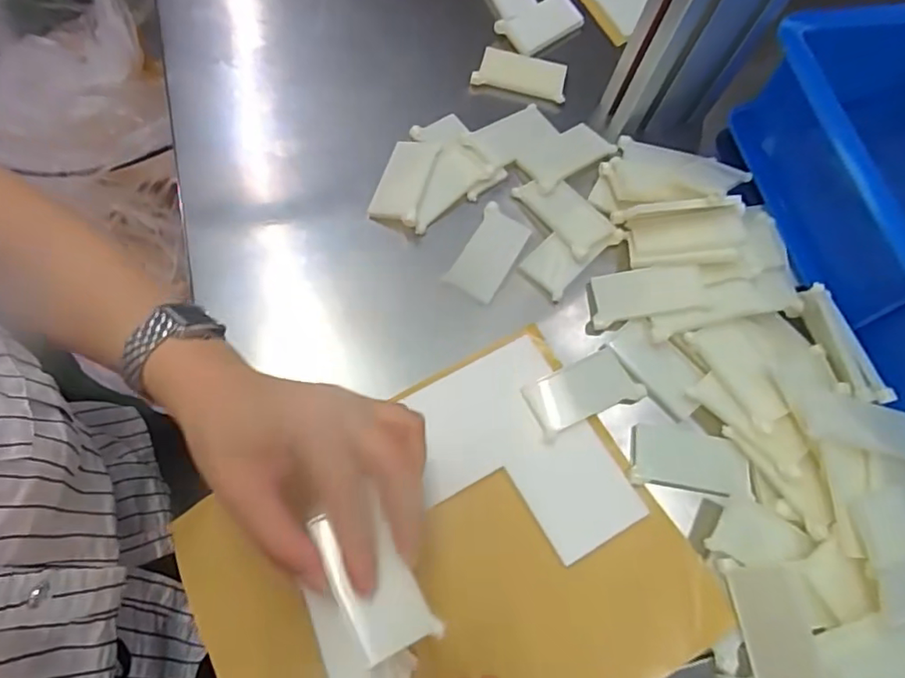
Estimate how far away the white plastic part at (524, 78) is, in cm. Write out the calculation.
Edge pixels: (471, 75), (564, 96)
Actual size ≈ 7.9 cm
Apparent size = sqrt((564 - 471)^2 + (96 - 75)^2) = 95 px
Focal length ≈ 560 px
Depth = focal length * actual size / apparent size = 560 * 7.9 / 95 = 46.6 cm
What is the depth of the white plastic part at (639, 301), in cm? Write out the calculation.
Edge pixels: (589, 305), (702, 281)
Actual size ≈ 8.0 cm
Apparent size = sqrt((702 - 589)^2 + (305 - 281)^2) = 116 px
Depth = focal length * actual size / apparent size = 560 * 8.0 / 116 = 38.6 cm
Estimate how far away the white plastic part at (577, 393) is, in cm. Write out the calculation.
Edge pixels: (535, 418), (628, 372)
Actual size ≈ 6.7 cm
Apparent size = sqrt((628 - 535)^2 + (418 - 372)^2) = 104 px
Depth = focal length * actual size / apparent size = 560 * 6.7 / 104 = 36.1 cm
